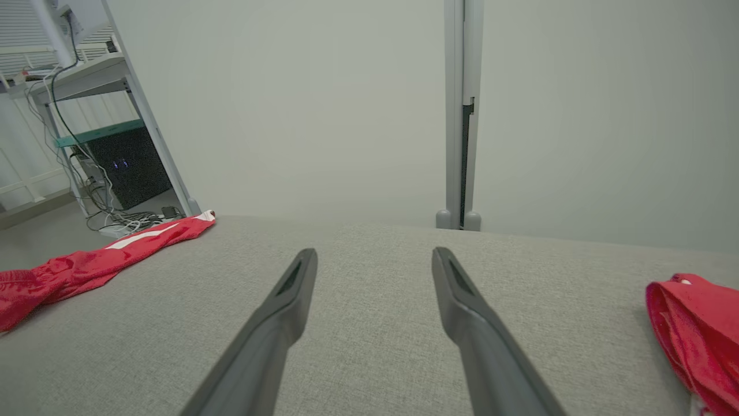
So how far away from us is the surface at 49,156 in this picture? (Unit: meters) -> 2.35 meters
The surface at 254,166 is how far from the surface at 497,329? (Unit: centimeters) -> 97 centimeters
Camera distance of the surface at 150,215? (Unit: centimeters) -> 176 centimeters
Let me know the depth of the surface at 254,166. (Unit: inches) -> 36 inches
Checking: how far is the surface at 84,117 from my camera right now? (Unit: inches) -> 98 inches
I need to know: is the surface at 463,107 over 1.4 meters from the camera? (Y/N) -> N
